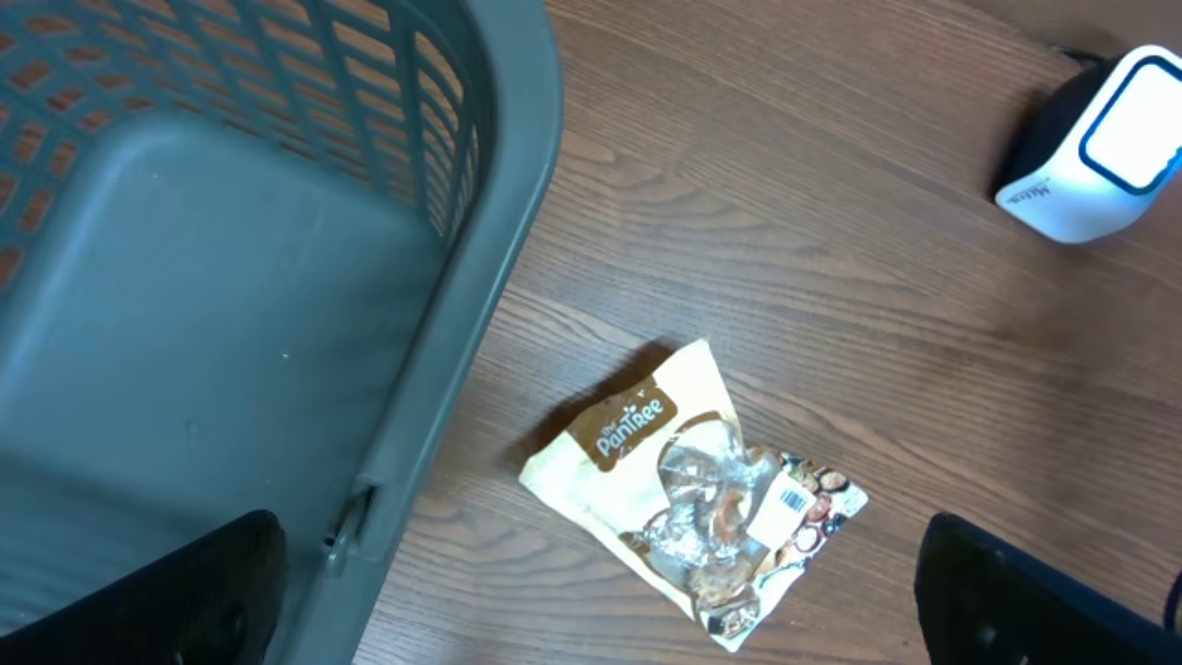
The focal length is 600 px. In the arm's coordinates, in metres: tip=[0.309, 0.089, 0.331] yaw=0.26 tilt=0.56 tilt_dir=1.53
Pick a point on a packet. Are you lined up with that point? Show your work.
Packet: at (711, 510)
Going straight down, the gripper lands at: (505, 417)
Gap right in the image ≈ 0.142 m
Gap up in the image ≈ -0.063 m
Image right, in the arm's axes = (cos(yaw), sin(yaw)) = (cos(0.26), sin(0.26)) = (0.966, 0.257)
Image up, in the arm's axes = (-sin(yaw), cos(yaw)) = (-0.257, 0.966)
Move = gap right · image right + gap up · image up = 0.142 · (0.966, 0.257) + (-0.063) · (-0.257, 0.966) = (0.153, -0.024) m
New position = tip + move = (0.309, 0.089) + (0.153, -0.024) = (0.462, 0.065) m
Distance to move = √(0.153² + (-0.024)²) = 0.155 m
Lined up (within 0.02 m)? 0.155 ≥ 0.02, so no
